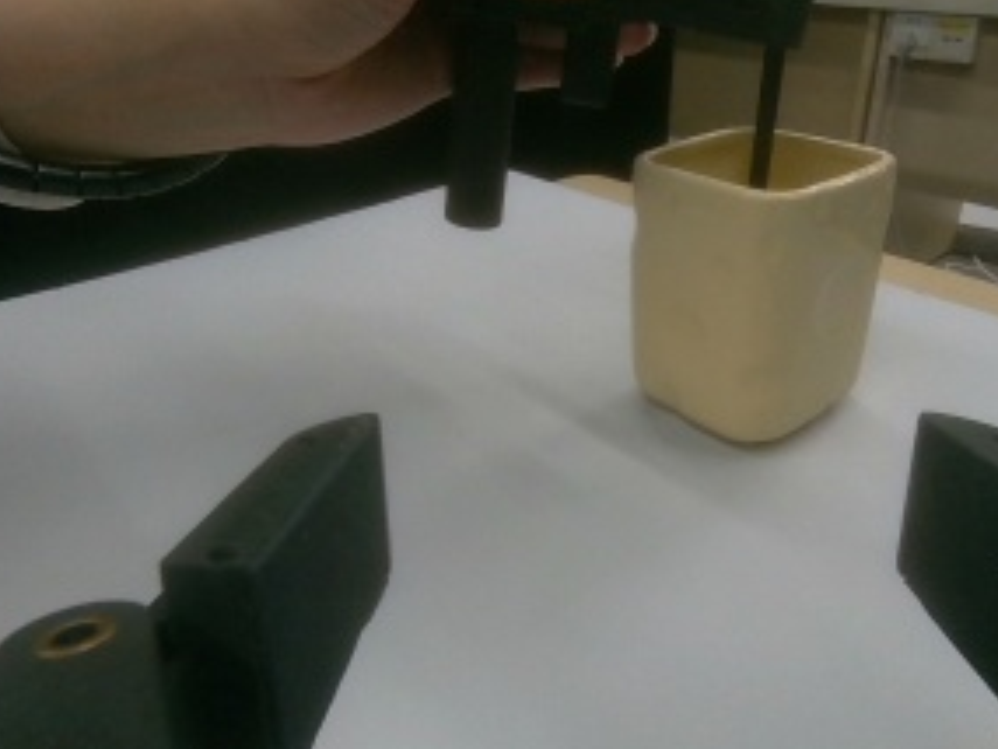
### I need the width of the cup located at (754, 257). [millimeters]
97 millimeters

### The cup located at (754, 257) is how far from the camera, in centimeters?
27.6 centimeters

